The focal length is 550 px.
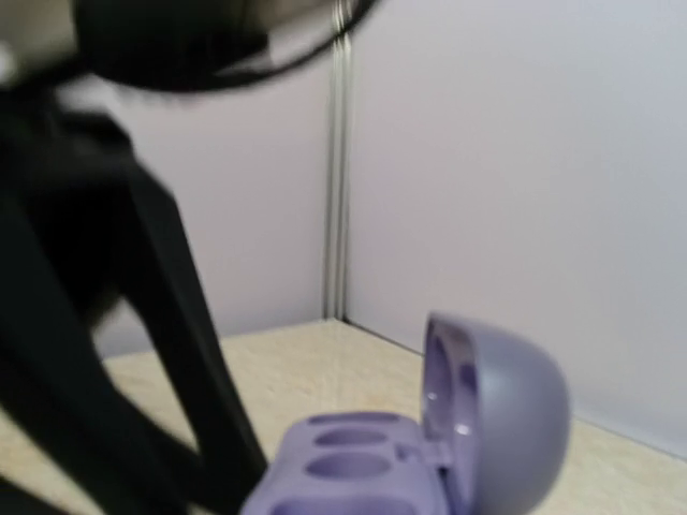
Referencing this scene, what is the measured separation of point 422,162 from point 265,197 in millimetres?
270

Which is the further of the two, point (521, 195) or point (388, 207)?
point (388, 207)

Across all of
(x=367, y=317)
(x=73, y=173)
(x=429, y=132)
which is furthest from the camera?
(x=367, y=317)

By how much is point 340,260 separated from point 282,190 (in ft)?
0.578

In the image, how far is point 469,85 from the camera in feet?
2.481

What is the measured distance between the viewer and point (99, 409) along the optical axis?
0.082 m

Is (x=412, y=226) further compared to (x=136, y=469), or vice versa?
(x=412, y=226)

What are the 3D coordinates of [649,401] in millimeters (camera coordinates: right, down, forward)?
(366, 169, 580)

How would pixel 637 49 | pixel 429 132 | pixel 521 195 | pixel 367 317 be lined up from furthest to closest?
pixel 367 317 > pixel 429 132 > pixel 521 195 > pixel 637 49

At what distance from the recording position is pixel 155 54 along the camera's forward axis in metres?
0.075

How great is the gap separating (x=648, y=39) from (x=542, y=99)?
15.5cm

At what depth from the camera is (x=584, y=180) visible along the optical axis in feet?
2.070

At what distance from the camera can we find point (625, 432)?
1.981 feet

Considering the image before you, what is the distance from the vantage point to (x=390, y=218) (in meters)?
0.917

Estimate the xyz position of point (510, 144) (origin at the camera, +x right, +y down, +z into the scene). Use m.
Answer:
(0.232, -0.153, 0.712)

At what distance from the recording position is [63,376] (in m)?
0.078

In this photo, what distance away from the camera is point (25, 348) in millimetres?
74

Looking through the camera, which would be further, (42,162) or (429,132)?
(429,132)

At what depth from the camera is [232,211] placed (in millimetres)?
884

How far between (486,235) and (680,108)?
31.1cm

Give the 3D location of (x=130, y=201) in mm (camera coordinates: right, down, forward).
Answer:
(-47, -13, 119)

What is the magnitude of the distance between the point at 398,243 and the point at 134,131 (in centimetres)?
45.1

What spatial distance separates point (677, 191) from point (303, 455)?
0.600m
